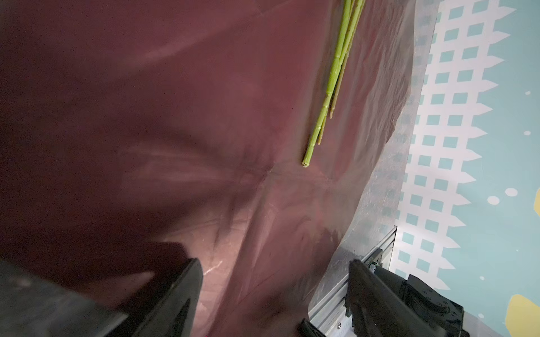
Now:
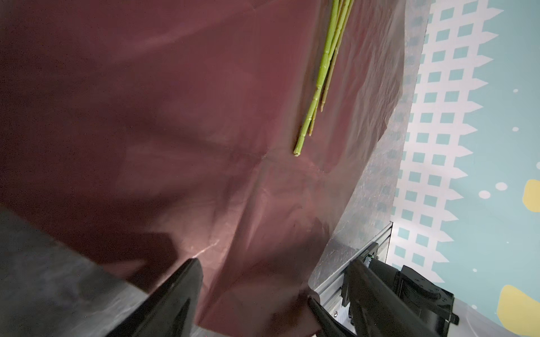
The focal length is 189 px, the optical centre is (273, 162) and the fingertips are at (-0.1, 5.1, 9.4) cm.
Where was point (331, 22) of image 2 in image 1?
[342, 24]
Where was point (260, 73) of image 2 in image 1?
[266, 81]
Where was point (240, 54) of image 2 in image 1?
[245, 62]
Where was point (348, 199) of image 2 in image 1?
[356, 206]
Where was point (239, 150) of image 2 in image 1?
[244, 166]
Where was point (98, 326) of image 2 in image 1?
out of view
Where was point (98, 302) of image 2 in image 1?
out of view
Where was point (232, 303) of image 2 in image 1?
[237, 327]
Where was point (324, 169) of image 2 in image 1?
[333, 177]
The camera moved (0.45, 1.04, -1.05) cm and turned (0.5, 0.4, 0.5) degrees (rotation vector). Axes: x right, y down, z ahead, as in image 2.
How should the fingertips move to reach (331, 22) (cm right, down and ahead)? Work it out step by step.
Match in image 1: (342, 24)
Lens distortion: small
With the camera's turn undone = (342, 24) rotated by (-0.5, -0.4, -0.5) degrees = (339, 26)
Disparity in x = 339 - 331 = 8 px, too small to triangulate
Depth by eye: about 17.3 cm
Right of the camera: about 5.3 cm
Down from the camera: about -12.0 cm
Offset = (right, down, depth) - fingertips = (5.3, -12.0, 17.3) - (-0.1, 5.1, 9.4) = (5.4, -17.1, 7.9) cm
If I closed now, would that point be between the fingertips? no
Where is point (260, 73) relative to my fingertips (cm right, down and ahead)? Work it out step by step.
Match in image 1: (266, 81)
Lens distortion: small, but non-square pixels can throw off triangulation
Depth by eye: about 13.0 cm
Right of the camera: about -0.9 cm
Down from the camera: about -5.8 cm
Offset = (right, down, depth) - fingertips = (-0.9, -5.8, 13.0) - (-0.1, 5.1, 9.4) = (-0.8, -10.9, 3.6) cm
If I closed now, would that point be between the fingertips? no
